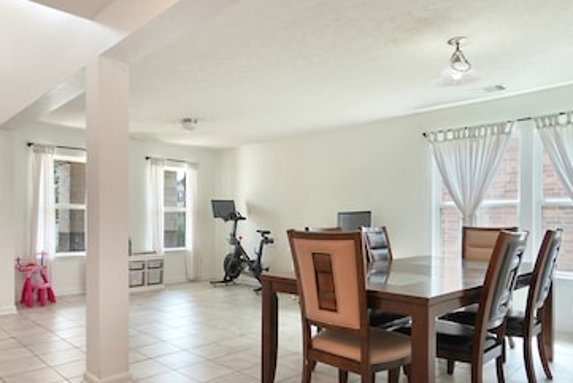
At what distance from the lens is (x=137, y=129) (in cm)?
575

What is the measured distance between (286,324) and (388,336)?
7.27 feet

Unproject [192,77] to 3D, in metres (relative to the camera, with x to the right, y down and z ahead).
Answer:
(-0.87, -1.02, 3.74)

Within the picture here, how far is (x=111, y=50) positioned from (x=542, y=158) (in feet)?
13.7

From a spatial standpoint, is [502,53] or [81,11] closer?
[81,11]

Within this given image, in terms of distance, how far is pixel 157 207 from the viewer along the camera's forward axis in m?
6.56

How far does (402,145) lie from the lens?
17.6ft

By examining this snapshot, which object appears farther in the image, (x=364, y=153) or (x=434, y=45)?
(x=364, y=153)

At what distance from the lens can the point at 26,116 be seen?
12.4ft

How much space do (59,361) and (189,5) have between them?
2657 mm

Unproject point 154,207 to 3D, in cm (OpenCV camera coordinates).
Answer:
(-218, 27, 651)

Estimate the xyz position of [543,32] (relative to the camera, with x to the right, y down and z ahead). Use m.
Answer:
(1.69, -1.05, 3.14)

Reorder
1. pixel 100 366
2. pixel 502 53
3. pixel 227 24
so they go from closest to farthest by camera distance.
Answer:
pixel 100 366, pixel 227 24, pixel 502 53

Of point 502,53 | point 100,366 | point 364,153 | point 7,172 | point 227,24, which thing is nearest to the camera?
point 100,366

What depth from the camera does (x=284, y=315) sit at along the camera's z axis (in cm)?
479

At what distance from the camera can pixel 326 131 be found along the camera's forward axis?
6.13 m

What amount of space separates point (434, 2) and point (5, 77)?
152 inches

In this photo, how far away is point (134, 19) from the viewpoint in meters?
2.24

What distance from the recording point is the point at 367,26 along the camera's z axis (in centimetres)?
292

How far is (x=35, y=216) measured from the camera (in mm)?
5048

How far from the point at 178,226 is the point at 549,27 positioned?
5596 mm

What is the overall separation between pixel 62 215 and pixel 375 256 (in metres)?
4.29

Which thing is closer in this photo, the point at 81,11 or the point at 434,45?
the point at 81,11
